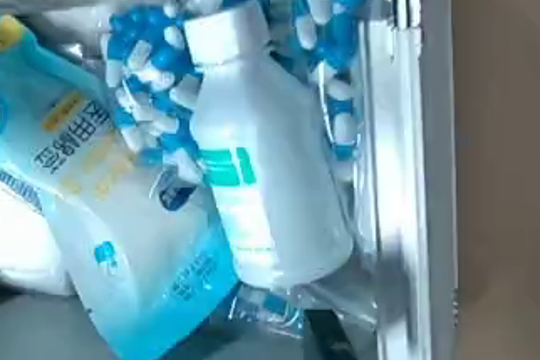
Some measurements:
Q: sideways move needed to align with the bottle?
A: Compared with the fingertips, the bottle sits off to the side by 34 mm right.
Q: how far in front of the tool tip is the bottle, along the approach
A: The approach-axis offset between the TCP and the bottle is 68 mm.
Q: Seen from my wrist camera, is the bottle above or below my line, and how far?
A: For the arm to point straight at the bottle, its up/down shift in the gripper's own frame is 38 mm up.
